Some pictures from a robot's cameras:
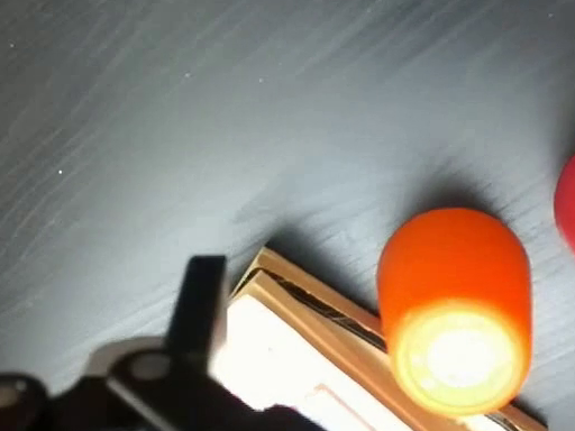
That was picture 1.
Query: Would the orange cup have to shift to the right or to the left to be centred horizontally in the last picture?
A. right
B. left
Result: B. left
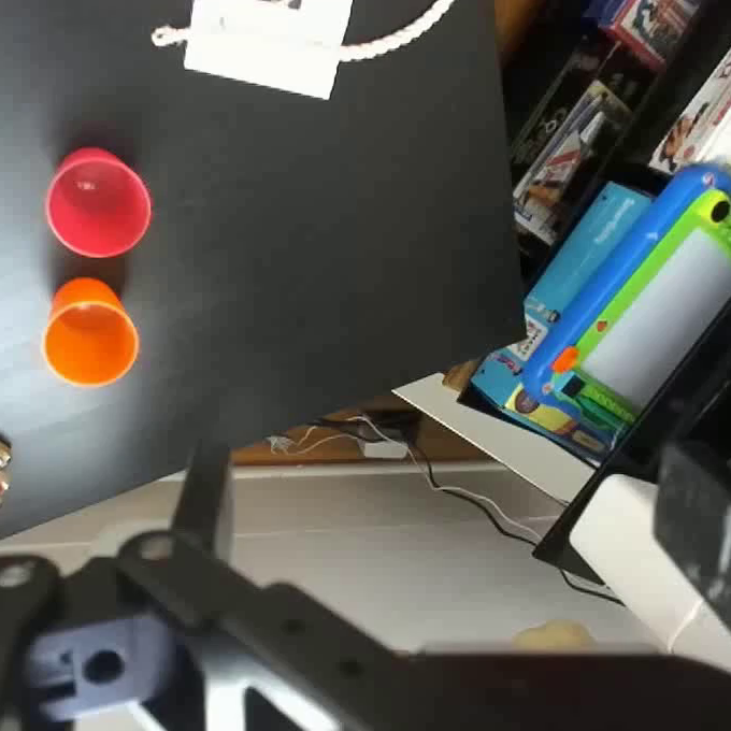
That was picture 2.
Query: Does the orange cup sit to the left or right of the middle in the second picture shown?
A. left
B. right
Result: A. left
